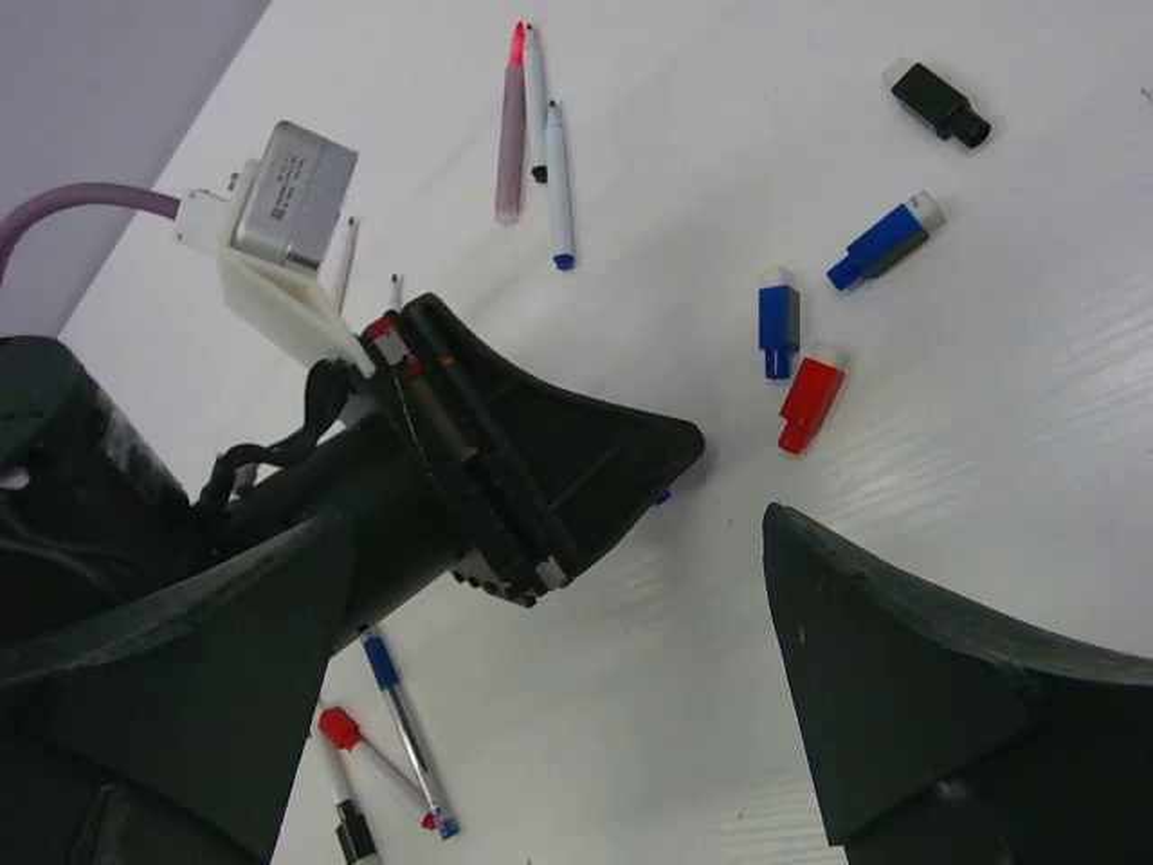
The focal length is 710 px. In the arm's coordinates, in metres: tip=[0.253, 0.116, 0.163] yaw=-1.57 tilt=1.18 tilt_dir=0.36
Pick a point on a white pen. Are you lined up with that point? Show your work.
White pen: at (561, 164)
Going straight down, the gripper lands at: (822, 538)
Offset right in the image ≈ -0.110 m
Offset up in the image ≈ 0.180 m
Image right, in the arm's axes = (cos(yaw), sin(yaw)) = (cos(-1.57), sin(-1.57)) = (0.001, -1.000)
Image up, in the arm's axes = (-sin(yaw), cos(yaw)) = (1.000, 0.001)
Move = offset right · image right + offset up · image up = -0.110 · (0.001, -1.000) + 0.180 · (1.000, 0.001) = (0.180, 0.110) m
Goal = tip + move = (0.253, 0.116) + (0.180, 0.110) = (0.433, 0.226) m
Length of the move = √(0.180² + 0.110²) = 0.211 m
Lined up (within 0.02 m)? 0.211 ≥ 0.02, so no
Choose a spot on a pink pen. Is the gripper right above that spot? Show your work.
Pink pen: at (516, 116)
Going straight down, the gripper lands at: (822, 538)
Offset right in the image ≈ -0.137 m
Offset up in the image ≈ 0.217 m
Image right, in the arm's axes = (cos(yaw), sin(yaw)) = (cos(-1.57), sin(-1.57)) = (0.001, -1.000)
Image up, in the arm's axes = (-sin(yaw), cos(yaw)) = (1.000, 0.001)
Move = offset right · image right + offset up · image up = -0.137 · (0.001, -1.000) + 0.217 · (1.000, 0.001) = (0.217, 0.137) m
Goal = tip + move = (0.253, 0.116) + (0.217, 0.137) = (0.470, 0.253) m
Length of the move = √(0.217² + 0.137²) = 0.257 m
Lined up (within 0.02 m)? 0.257 ≥ 0.02, so no
